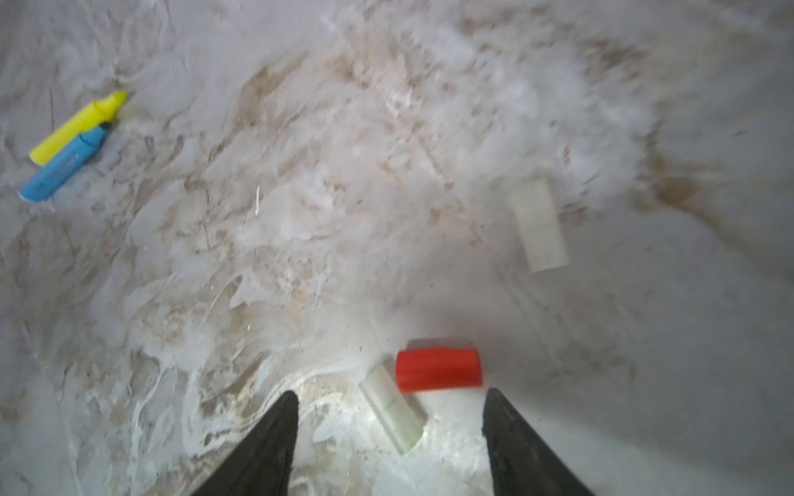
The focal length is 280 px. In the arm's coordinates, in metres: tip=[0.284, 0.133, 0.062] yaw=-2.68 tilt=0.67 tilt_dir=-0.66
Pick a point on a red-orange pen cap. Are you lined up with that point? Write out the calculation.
Red-orange pen cap: pixel (439, 368)
Going straight down, the gripper lands at: (418, 374)
Offset right in the image: about 0.009 m
Offset up in the image: about 0.003 m
Image right, in the arm's axes = (cos(yaw), sin(yaw)) = (cos(-2.68), sin(-2.68)) = (-0.895, -0.445)
Image up, in the arm's axes = (-sin(yaw), cos(yaw)) = (0.445, -0.895)
Move = offset right * image right + offset up * image up = 0.009 * (-0.895, -0.445) + 0.003 * (0.445, -0.895) = (-0.007, -0.007) m
Goal = tip + move = (0.284, 0.133) + (-0.007, -0.007) = (0.277, 0.126) m
Length of the move = sqrt((-0.007)^2 + (-0.007)^2) = 0.010 m
Lined up (within 0.02 m)? 0.010 < 0.02, so yes
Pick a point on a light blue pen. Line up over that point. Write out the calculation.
Light blue pen: pixel (65, 166)
Going straight down, the gripper lands at: (418, 374)
Offset right in the image: about -0.313 m
Offset up in the image: about 0.134 m
Image right, in the arm's axes = (cos(yaw), sin(yaw)) = (cos(-2.68), sin(-2.68)) = (-0.895, -0.445)
Image up, in the arm's axes = (-sin(yaw), cos(yaw)) = (0.445, -0.895)
Move = offset right * image right + offset up * image up = -0.313 * (-0.895, -0.445) + 0.134 * (0.445, -0.895) = (0.340, 0.019) m
Goal = tip + move = (0.284, 0.133) + (0.340, 0.019) = (0.624, 0.152) m
Length of the move = sqrt(0.340^2 + 0.019^2) = 0.341 m
Already lined up (within 0.02 m)? 0.341 >= 0.02, so no
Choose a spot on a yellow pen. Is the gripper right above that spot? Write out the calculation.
Yellow pen: pixel (79, 127)
Going straight down, the gripper lands at: (418, 374)
Offset right in the image: about -0.289 m
Offset up in the image: about 0.162 m
Image right, in the arm's axes = (cos(yaw), sin(yaw)) = (cos(-2.68), sin(-2.68)) = (-0.895, -0.445)
Image up, in the arm's axes = (-sin(yaw), cos(yaw)) = (0.445, -0.895)
Move = offset right * image right + offset up * image up = -0.289 * (-0.895, -0.445) + 0.162 * (0.445, -0.895) = (0.331, -0.016) m
Goal = tip + move = (0.284, 0.133) + (0.331, -0.016) = (0.615, 0.117) m
Length of the move = sqrt(0.331^2 + (-0.016)^2) = 0.331 m
Lined up (within 0.02 m)? 0.331 >= 0.02, so no
